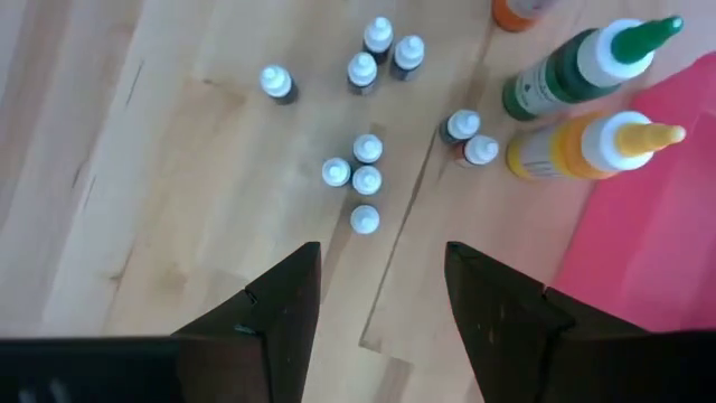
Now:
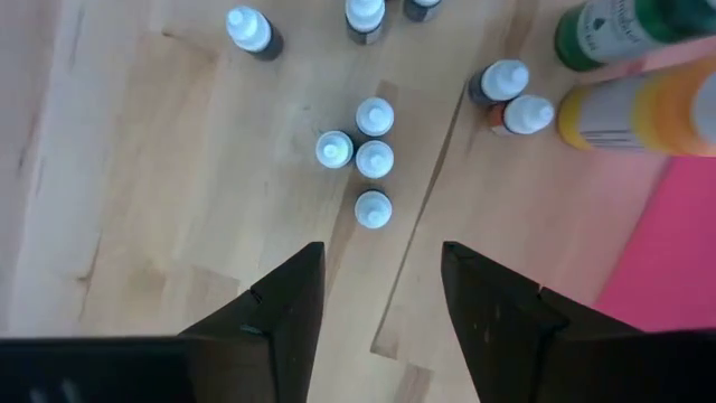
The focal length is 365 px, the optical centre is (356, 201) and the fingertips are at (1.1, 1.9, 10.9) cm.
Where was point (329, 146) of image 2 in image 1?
[333, 167]
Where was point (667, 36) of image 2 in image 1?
[567, 99]
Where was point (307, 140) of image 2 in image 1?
[313, 165]
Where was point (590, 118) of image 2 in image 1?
[528, 154]
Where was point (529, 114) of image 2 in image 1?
[481, 149]
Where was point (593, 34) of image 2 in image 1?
[525, 94]
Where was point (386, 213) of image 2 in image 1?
[375, 223]
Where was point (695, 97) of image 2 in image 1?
[581, 141]
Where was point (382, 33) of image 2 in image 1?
[373, 87]
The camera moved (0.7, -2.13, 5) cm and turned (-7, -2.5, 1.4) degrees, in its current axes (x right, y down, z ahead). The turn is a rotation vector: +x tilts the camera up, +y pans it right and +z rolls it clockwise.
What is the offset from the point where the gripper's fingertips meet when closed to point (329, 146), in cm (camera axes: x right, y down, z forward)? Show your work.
Match in image 1: (333, 167)
Lens distortion: small
With the camera's turn undone = (333, 167) rotated by (7, 2.5, -1.4) degrees = (347, 122)
Parallax in y = 122 - 146 = -24 px
Pixels from centre = 122 - 201 = -79 px
Depth = (focal length * move down - pixels from centre * move ahead) / parallax = (365 * (-2.13) - (-79) * 5) / (-24) = (-777.45 - (-395)) / (-24) = -382.45 / (-24) = 15.9 cm
Right of the camera = (x - centre x) * depth / focal length = (329 - 356) * 15.9 / 365 = -1.2 cm
Down from the camera = (y - centre y) * depth / focal length = (146 - 201) * 15.9 / 365 = -2.4 cm
From the fingertips = (right, down, depth) - fingertips = (-1.2, -2.4, 15.9) - (1.1, 1.9, 10.9) = (-2.3, -4.3, 5.0) cm
Would the fingertips close on that exact spot? no
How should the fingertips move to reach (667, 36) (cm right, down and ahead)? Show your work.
Match in image 1: (567, 99)
Lens distortion: small
With the camera's turn undone = (567, 99) rotated by (7, 2.5, -1.4) degrees = (596, 40)
Parallax in x = 596 - 667 = -71 px
Pixels from centre = 596 - 356 = 240 px
Depth = (focal length * move right - pixels from centre * move ahead) / parallax = (365 * 0.7 - 240 * 5) / (-71) = (255.5 - 1200) / (-71) = -944.5 / (-71) = 13.3 cm
Right of the camera: about 11.5 cm
Down from the camera: about -6.1 cm
From the fingertips = (right, down, depth) - fingertips = (11.5, -6.1, 13.3) - (1.1, 1.9, 10.9) = (10.4, -8.0, 2.4) cm
Would the fingertips close on that exact spot? no
